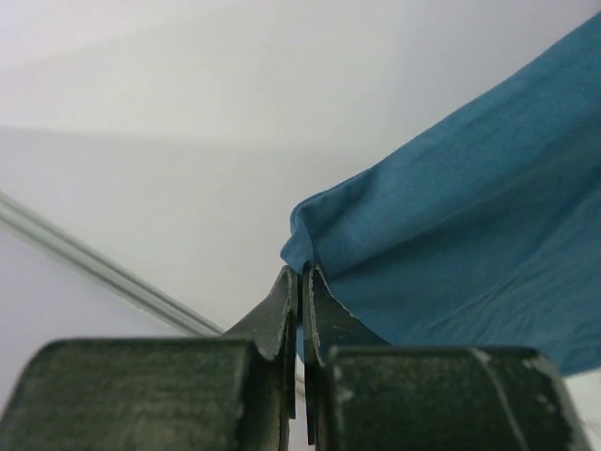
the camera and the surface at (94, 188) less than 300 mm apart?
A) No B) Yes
A)
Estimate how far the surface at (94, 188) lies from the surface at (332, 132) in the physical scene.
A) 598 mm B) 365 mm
B)
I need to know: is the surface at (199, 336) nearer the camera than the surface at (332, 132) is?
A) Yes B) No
B)
